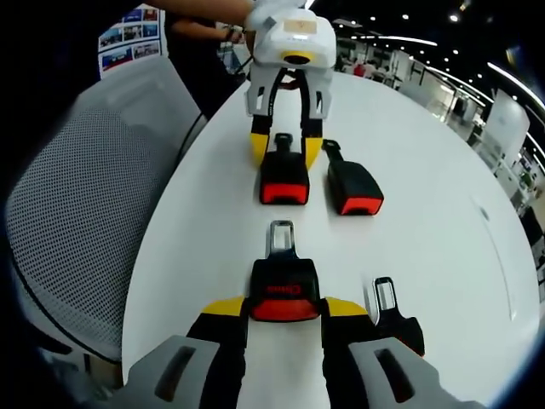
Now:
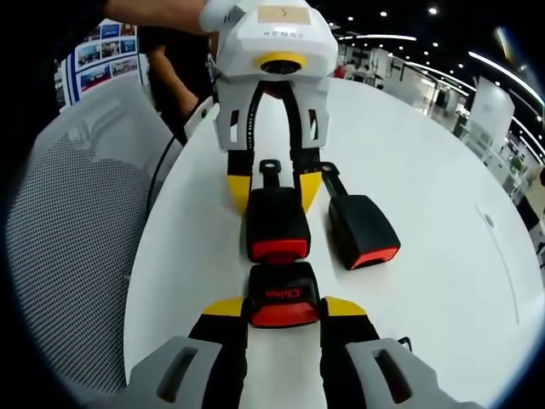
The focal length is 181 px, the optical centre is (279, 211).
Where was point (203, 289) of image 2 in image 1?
[219, 219]
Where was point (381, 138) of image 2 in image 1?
[385, 129]
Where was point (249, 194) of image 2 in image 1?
[264, 153]
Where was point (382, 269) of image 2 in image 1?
[368, 221]
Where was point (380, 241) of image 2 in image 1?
[366, 192]
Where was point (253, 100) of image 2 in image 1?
[276, 80]
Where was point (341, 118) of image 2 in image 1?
[350, 109]
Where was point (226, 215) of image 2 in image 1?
[244, 169]
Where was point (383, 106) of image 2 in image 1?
[394, 104]
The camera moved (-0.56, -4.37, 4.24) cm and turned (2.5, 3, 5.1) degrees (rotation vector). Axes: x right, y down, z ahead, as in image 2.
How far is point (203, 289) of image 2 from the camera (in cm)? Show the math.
Same point in image 1: (219, 219)
Lens distortion: too large to triangulate
Depth by eye ≈ 13.3 cm
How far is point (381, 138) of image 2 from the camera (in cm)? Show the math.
Same point in image 1: (385, 129)
Lens distortion: too large to triangulate
Depth by eye ≈ 33.5 cm
